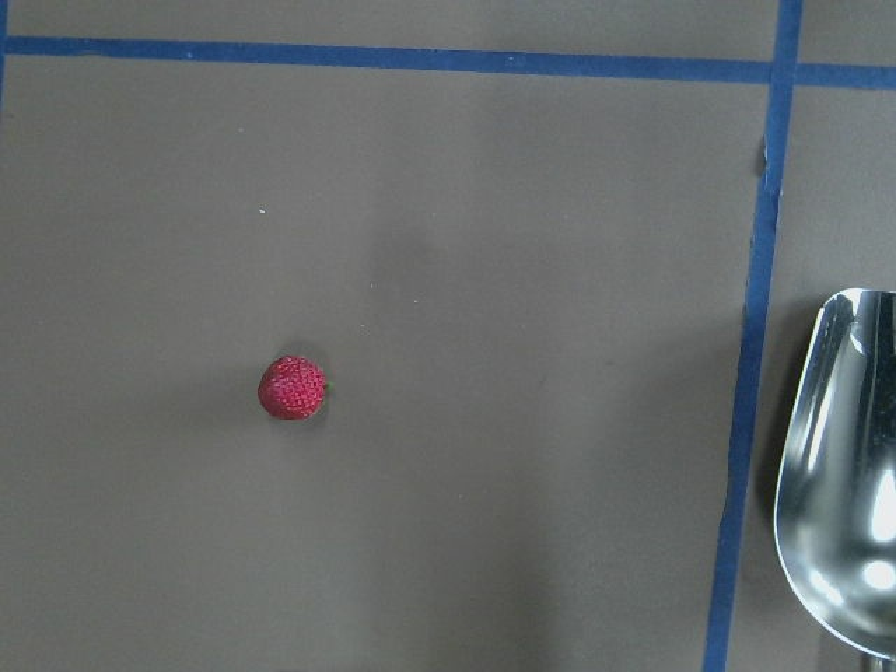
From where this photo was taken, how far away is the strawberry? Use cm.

30.0

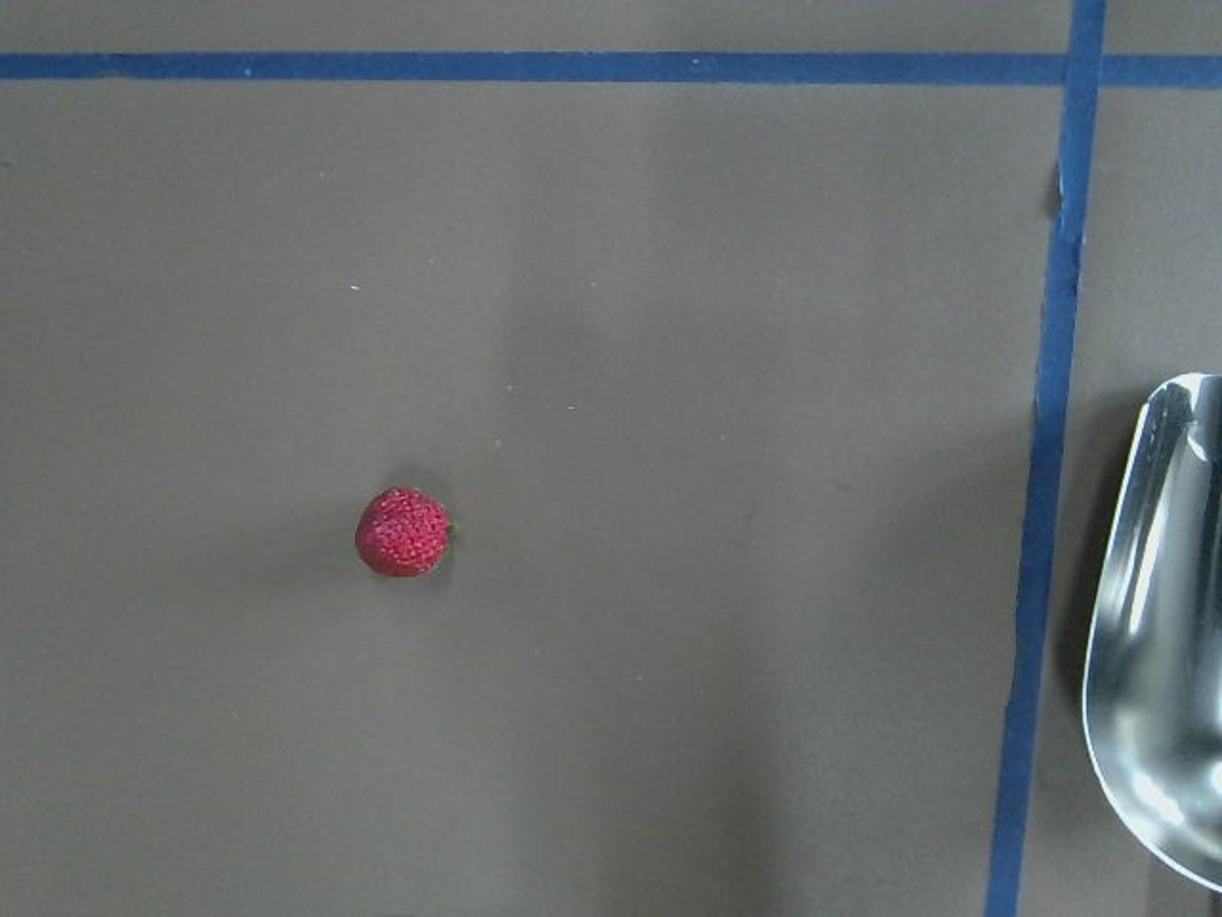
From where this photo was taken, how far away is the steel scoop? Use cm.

26.8

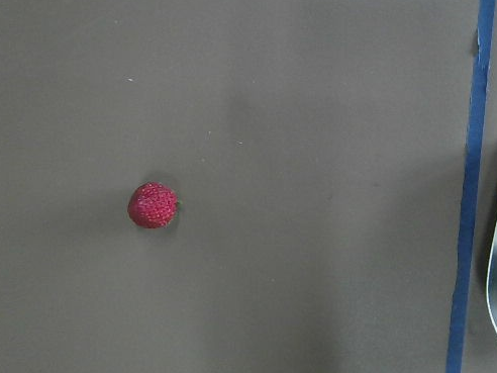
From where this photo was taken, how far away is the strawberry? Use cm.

30.4

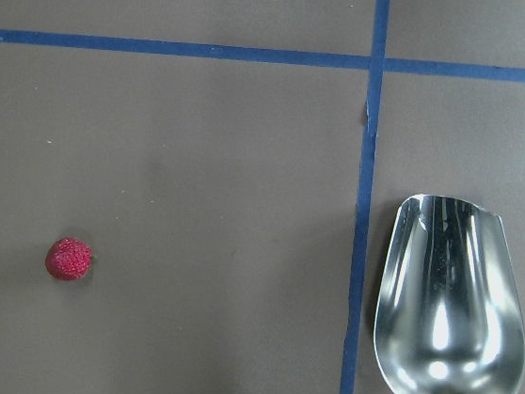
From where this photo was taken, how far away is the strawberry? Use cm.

30.5

